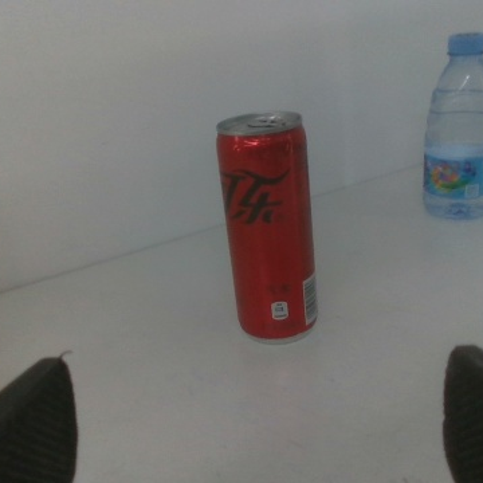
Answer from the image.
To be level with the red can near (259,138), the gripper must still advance 0.247 m.
